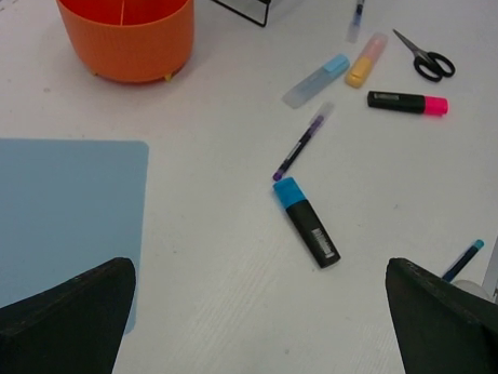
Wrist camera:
Would the orange pen holder at (124, 7) appear on the right or left if this photo were shown mirrored?
A. left
B. right
=> B
To slide the orange pen holder at (124, 7) toward the centre of the photo, which side of it should I push, left or right?
A. left
B. right
=> A
